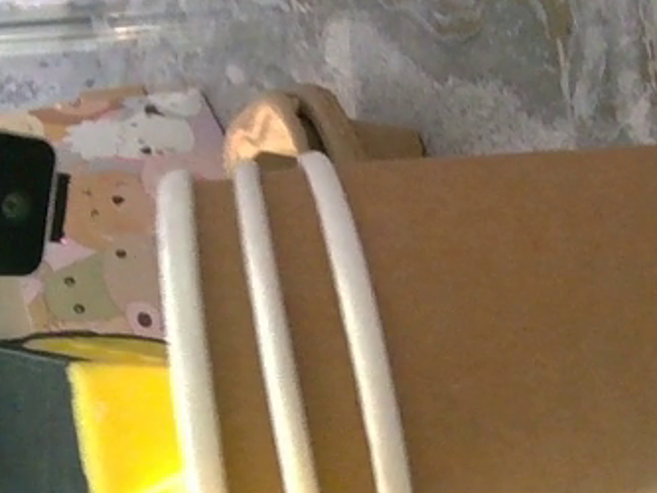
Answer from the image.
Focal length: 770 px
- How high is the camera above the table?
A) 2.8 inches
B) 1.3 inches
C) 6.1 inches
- C)
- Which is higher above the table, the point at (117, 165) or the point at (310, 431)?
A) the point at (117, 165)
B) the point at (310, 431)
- B)
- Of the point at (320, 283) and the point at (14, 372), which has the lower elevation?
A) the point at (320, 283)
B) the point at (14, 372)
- A)
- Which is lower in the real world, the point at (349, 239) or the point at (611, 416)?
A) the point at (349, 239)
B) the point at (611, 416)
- B)
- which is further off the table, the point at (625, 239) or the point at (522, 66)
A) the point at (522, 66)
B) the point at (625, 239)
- B)
